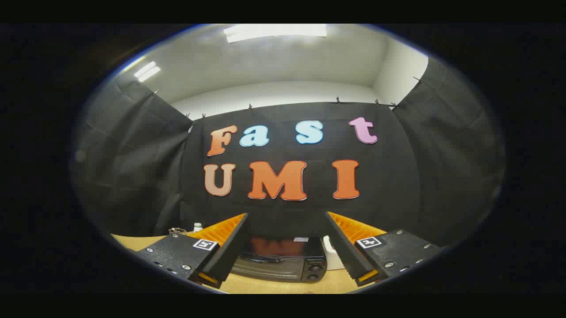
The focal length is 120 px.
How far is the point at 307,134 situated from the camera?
35.86 inches

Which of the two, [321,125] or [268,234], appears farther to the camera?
[321,125]

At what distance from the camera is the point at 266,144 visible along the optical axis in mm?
909

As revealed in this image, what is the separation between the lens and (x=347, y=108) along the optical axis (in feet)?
3.063

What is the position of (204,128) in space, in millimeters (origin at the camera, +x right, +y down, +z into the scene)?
(-815, -347, 923)

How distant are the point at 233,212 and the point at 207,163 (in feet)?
1.531

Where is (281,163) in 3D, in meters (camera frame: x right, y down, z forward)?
(-0.022, 0.005, 0.860)

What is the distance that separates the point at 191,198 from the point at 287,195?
0.761 metres

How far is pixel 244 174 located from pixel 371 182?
996mm

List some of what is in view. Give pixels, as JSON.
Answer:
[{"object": "worktop", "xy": [283, 286]}]

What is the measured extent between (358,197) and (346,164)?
0.268 meters

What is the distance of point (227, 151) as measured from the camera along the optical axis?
882 mm

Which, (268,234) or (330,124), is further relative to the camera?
(330,124)

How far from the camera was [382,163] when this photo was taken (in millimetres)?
720

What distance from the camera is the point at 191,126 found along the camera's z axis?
85.8 cm

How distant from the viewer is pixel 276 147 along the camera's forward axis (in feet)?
2.945

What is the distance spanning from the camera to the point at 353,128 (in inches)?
33.89
